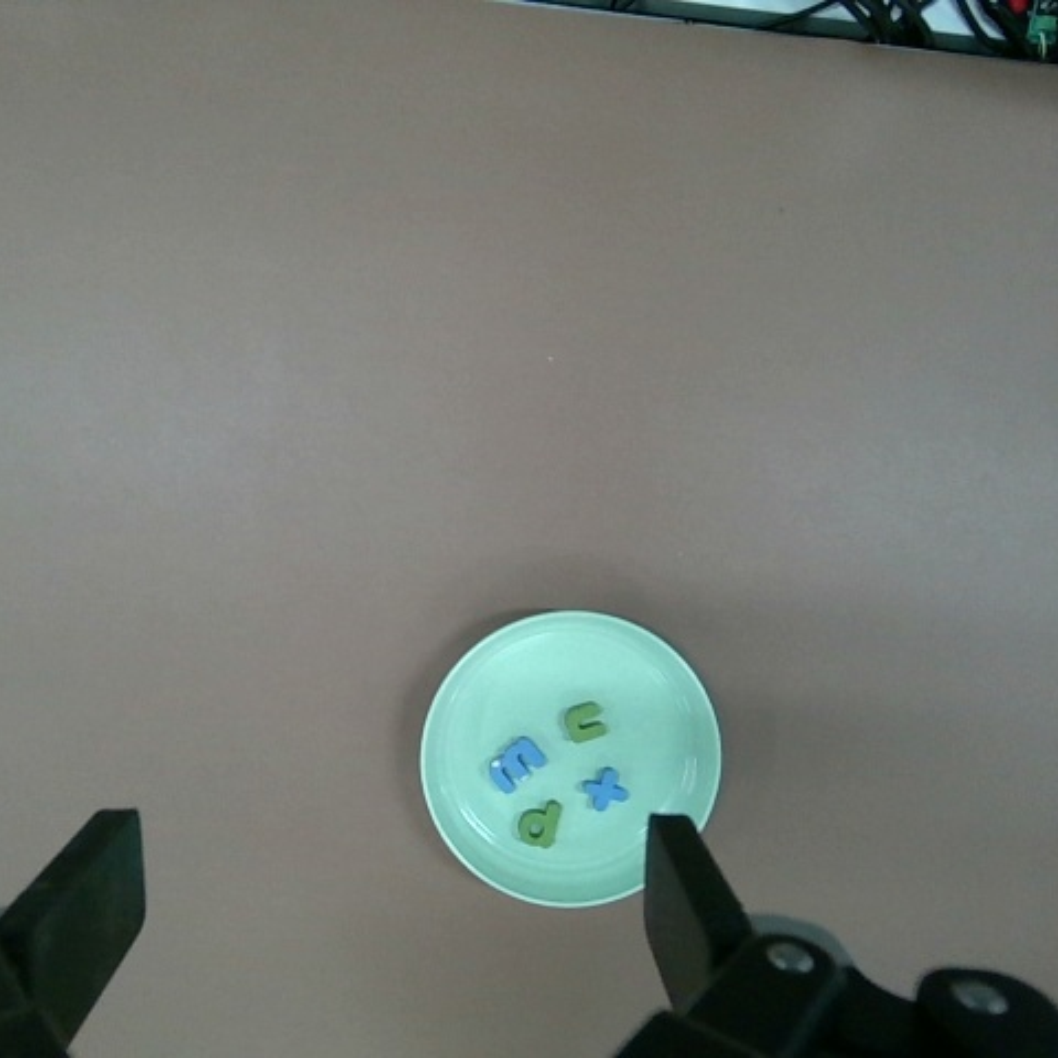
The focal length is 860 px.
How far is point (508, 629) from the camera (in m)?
0.565
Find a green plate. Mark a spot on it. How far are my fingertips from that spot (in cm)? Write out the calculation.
Where the fingertips would meet: pixel (394, 861), depth: about 16.4 cm
Green plate: pixel (609, 706), depth: about 58.9 cm
Forward = object depth - fingertip depth = 58.9 - 16.4 = 42.5 cm
Right of the fingertips: about 12.2 cm
Down from the fingertips: about 5.4 cm
Distance = sqrt(forward^2 + right^2 + down^2) = sqrt(42.5^2 + 12.2^2 + 5.4^2) = 44.5 cm
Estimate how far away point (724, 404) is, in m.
0.589
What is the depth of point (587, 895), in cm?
57.5
